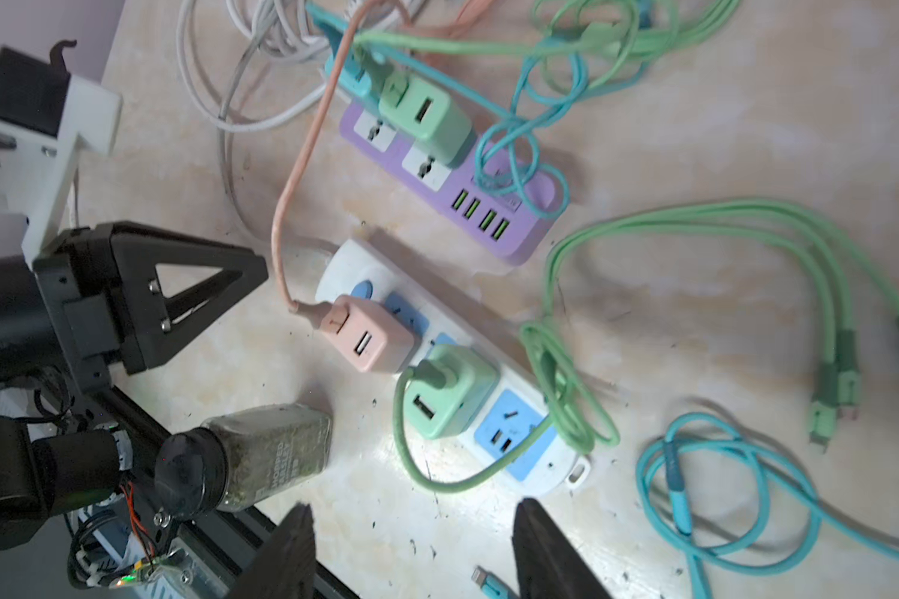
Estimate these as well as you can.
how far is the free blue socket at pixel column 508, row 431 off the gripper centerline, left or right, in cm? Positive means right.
5.4
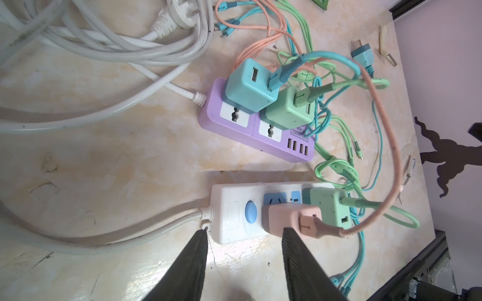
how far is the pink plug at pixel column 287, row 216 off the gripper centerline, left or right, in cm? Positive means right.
4.0
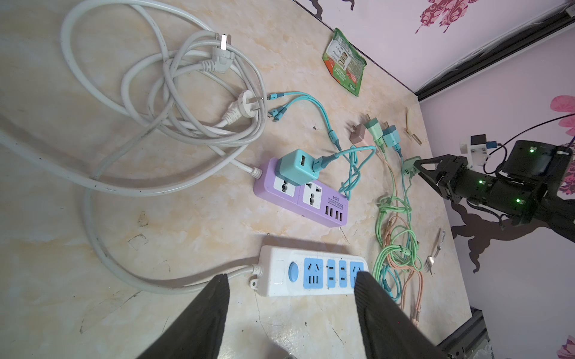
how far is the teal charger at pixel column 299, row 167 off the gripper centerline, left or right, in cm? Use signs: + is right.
1.3
